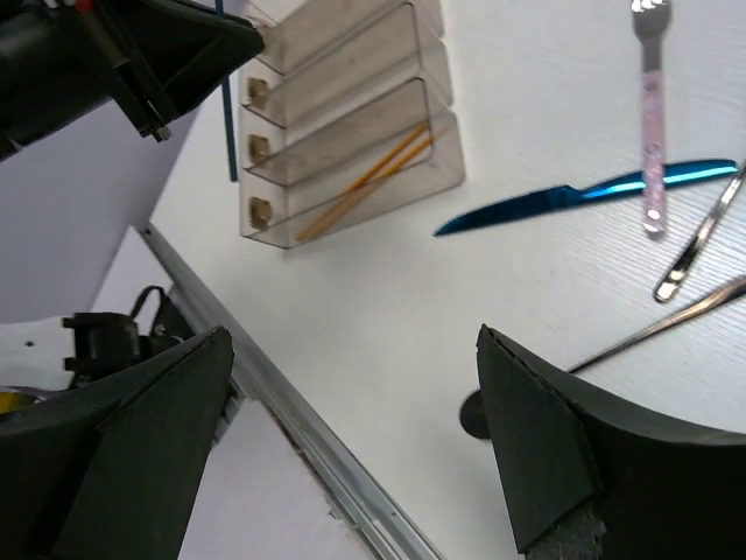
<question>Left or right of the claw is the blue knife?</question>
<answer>Right</answer>
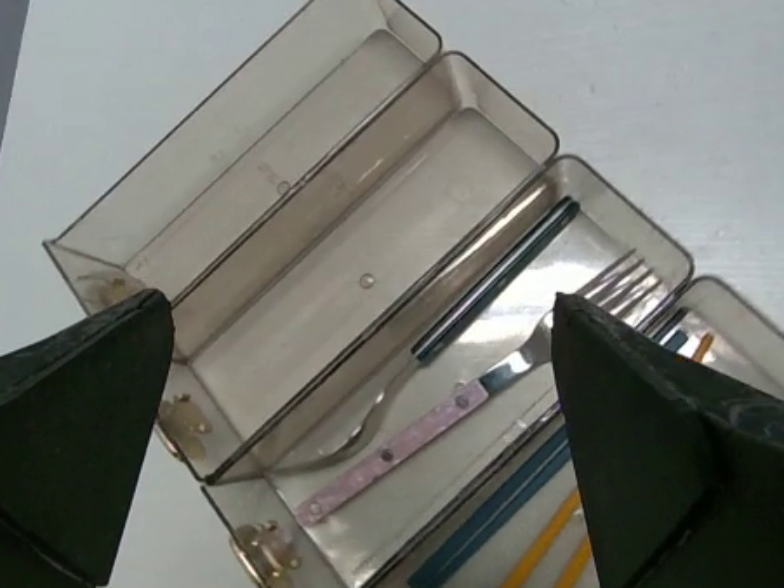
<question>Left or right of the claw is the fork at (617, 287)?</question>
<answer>Right</answer>
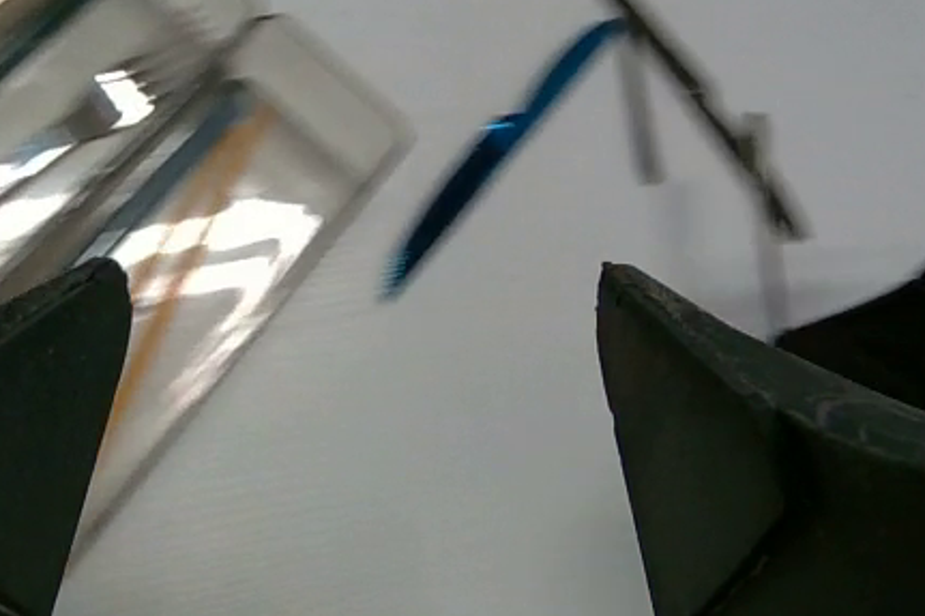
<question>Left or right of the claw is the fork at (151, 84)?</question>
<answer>Left</answer>
